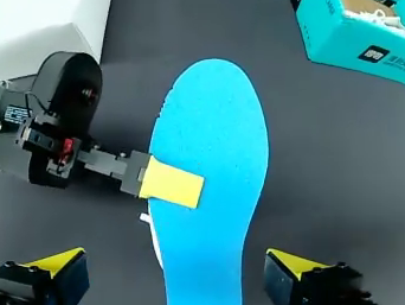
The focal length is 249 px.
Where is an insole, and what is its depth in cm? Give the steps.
Pixel: (218, 180)
Edges: (149, 203), (251, 220)
Span in the image = sqrt((251 - 149)^2 + (220 - 203)^2) = 103 px
Real span: about 6.9 cm
Depth = focal length * real span / span in the image = 249 * 6.9 / 103 = 16.7 cm
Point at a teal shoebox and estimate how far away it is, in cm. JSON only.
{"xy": [361, 2], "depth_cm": 43.4}
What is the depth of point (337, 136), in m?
0.39
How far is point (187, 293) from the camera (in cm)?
15.7
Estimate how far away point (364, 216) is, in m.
0.37
